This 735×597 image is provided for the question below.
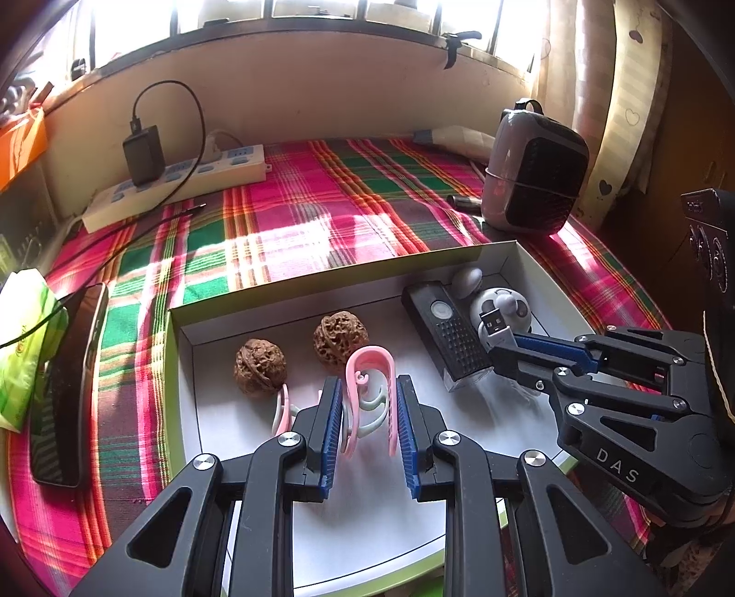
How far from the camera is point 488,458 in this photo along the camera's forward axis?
0.233 ft

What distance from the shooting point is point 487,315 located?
0.154m

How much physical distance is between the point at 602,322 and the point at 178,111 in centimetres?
57.9

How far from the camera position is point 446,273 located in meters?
0.187

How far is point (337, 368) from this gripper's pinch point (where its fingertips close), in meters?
0.018

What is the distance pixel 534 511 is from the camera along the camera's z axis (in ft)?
0.148

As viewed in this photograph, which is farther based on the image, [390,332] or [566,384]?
[390,332]

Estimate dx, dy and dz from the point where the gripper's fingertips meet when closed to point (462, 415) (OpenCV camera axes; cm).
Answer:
(5.2, 2.2, 1.0)

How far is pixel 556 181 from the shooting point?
0.210m

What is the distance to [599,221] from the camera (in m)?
0.647

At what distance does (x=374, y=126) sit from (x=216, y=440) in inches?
19.10

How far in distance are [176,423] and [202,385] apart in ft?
0.127

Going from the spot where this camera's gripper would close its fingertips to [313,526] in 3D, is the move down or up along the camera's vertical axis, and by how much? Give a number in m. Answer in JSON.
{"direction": "down", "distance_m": 0.061}

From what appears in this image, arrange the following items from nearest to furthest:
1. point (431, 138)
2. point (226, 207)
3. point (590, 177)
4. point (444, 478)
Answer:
point (444, 478), point (226, 207), point (431, 138), point (590, 177)

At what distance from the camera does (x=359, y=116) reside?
38.5 cm

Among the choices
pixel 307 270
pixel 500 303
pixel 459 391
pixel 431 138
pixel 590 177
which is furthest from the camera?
pixel 590 177

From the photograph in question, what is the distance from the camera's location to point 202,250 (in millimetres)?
201

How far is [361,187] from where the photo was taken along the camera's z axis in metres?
0.293

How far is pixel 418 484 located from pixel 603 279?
13.44 inches

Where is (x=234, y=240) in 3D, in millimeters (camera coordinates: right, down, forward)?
(-109, -59, 211)

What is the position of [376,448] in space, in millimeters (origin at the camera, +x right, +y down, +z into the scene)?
(4, 66, 126)

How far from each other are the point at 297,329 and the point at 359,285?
44mm

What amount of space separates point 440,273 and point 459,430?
0.102 meters

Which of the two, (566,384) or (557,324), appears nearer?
(566,384)

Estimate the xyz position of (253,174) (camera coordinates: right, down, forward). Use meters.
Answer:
(-0.128, -0.155, 0.272)

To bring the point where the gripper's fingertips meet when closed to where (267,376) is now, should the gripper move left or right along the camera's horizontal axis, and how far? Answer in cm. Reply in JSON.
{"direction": "left", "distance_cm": 4.6}
